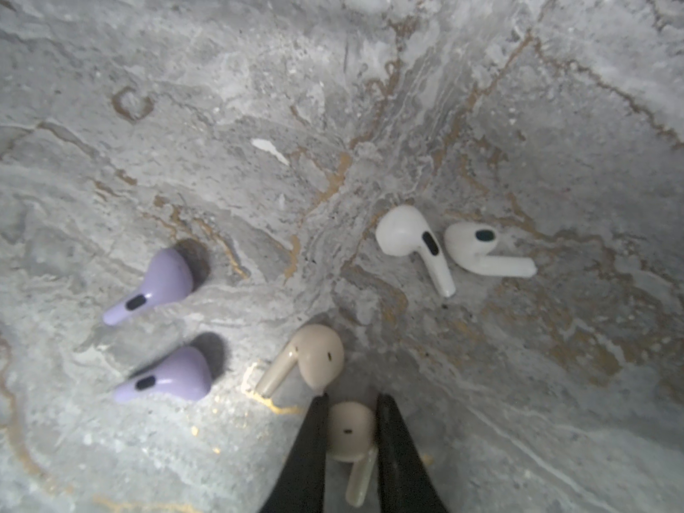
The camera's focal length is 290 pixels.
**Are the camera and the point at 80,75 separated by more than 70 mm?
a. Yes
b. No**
a

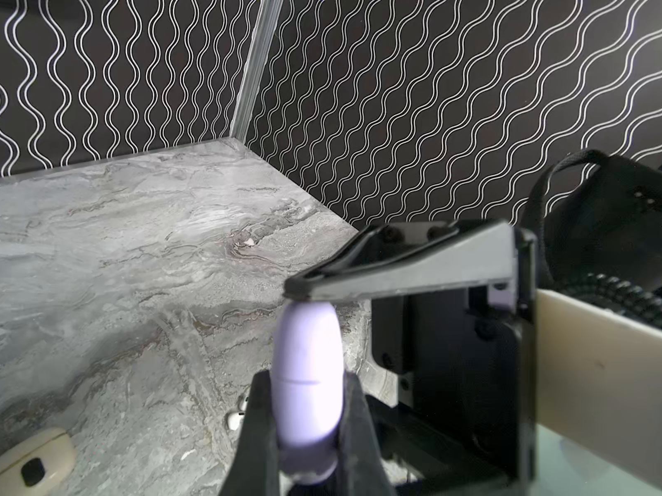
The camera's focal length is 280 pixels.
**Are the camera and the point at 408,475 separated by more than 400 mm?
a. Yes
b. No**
b

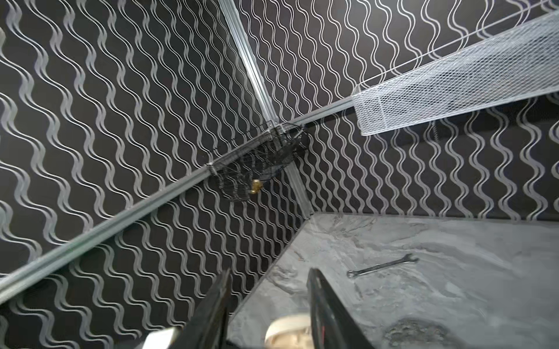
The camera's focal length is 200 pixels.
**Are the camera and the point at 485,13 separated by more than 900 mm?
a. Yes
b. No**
b

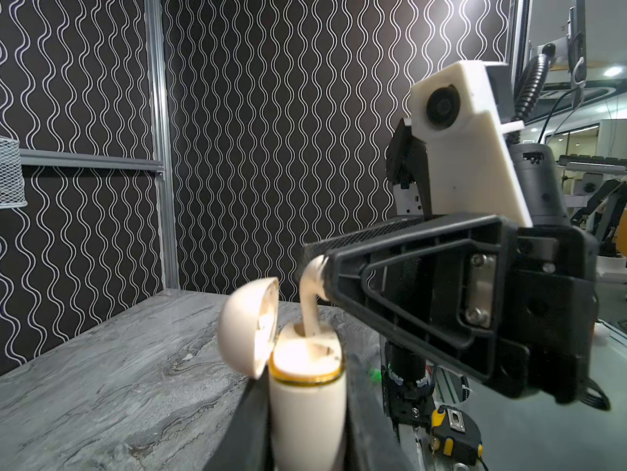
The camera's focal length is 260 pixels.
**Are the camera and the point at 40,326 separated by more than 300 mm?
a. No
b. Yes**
b

